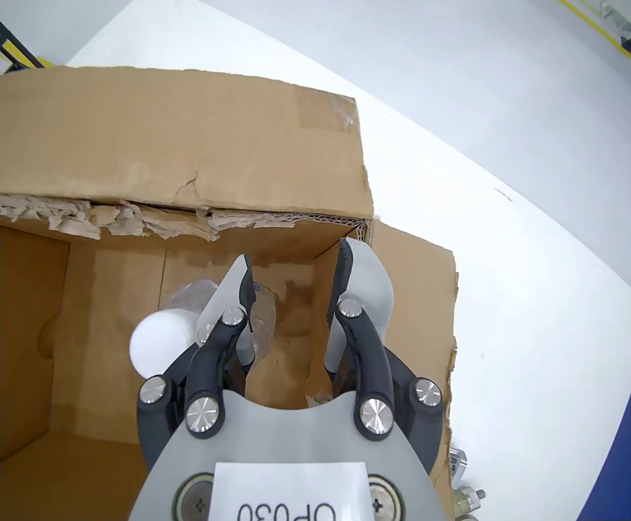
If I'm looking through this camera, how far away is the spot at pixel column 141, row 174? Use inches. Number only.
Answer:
5.2
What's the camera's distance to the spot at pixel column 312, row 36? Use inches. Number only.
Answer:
42.9
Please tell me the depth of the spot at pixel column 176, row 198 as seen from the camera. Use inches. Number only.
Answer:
5.1
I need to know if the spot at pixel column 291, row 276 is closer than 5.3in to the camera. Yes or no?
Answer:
No
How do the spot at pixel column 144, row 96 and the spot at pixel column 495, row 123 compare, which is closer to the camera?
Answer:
spot at pixel column 144, row 96
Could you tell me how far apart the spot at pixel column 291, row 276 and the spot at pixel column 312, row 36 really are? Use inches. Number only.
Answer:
53.2
